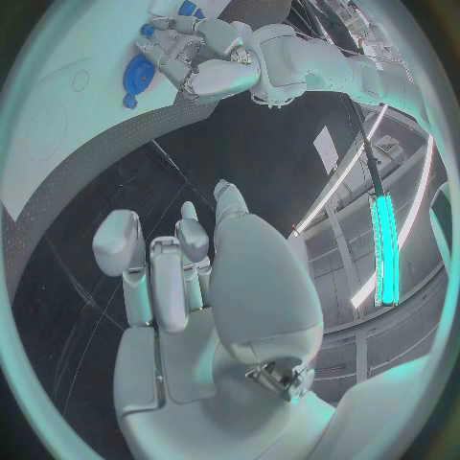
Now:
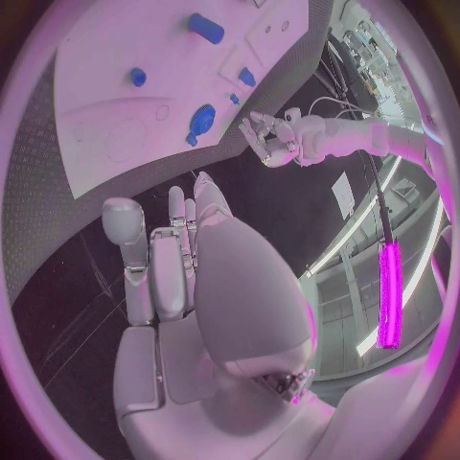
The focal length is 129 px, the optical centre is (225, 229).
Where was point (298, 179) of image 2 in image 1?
[276, 136]
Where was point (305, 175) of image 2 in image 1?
[284, 132]
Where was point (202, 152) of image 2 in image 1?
[155, 117]
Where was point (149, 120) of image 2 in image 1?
[64, 95]
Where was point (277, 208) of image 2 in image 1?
[256, 169]
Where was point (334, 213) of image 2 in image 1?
[318, 169]
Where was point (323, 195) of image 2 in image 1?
[305, 151]
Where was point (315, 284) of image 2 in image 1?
[303, 241]
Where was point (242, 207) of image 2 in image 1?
[219, 174]
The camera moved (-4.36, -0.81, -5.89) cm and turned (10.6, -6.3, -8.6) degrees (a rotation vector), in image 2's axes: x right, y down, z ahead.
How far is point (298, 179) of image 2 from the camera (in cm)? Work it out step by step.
In image 1: (276, 136)
Lens distortion: too large to triangulate
Depth by eye ≈ 90.0 cm
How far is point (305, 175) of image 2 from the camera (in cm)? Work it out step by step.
In image 1: (284, 132)
Lens distortion: too large to triangulate
Depth by eye ≈ 88.3 cm
